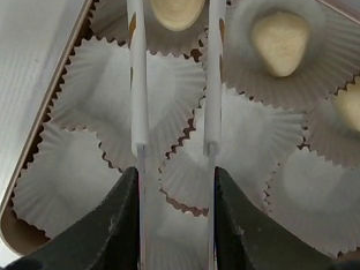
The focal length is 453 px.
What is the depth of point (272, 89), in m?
0.232
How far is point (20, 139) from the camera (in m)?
0.273
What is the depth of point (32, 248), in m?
0.239
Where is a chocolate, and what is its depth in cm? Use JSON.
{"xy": [279, 44], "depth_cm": 22.6}
